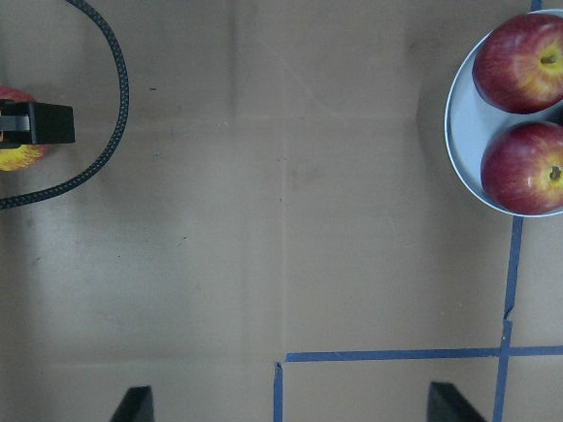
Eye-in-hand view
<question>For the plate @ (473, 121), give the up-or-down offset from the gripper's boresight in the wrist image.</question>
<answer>up by 13.7 cm</answer>
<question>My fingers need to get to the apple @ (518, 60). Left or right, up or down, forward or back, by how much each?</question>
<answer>right by 19.3 cm, up by 17.5 cm, forward by 20.4 cm</answer>
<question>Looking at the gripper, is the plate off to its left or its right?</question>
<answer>right</answer>
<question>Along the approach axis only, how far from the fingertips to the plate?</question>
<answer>27.0 cm</answer>
